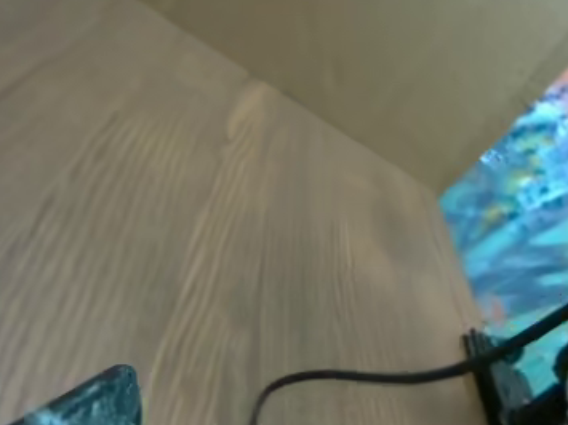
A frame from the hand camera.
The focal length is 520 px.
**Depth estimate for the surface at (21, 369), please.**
33.3 cm

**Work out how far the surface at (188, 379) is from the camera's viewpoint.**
38.8 cm

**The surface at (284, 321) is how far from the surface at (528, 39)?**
67.6 cm

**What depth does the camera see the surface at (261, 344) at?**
45.0 cm

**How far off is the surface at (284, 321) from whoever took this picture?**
48.5 cm

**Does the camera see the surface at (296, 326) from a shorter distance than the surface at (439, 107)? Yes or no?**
yes

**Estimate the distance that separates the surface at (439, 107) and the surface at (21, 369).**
78.2 cm

